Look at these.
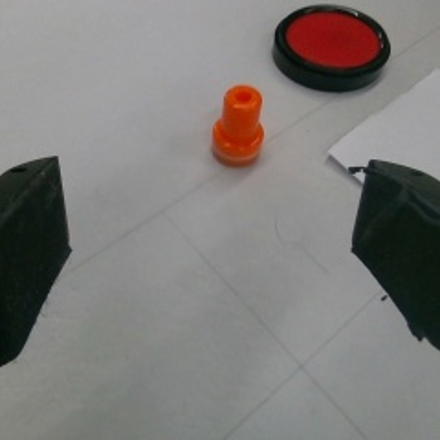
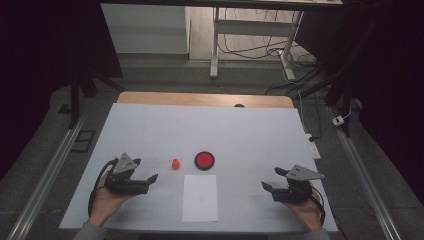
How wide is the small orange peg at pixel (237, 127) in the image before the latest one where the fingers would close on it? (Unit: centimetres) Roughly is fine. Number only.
2
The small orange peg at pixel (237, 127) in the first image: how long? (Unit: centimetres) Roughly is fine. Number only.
4
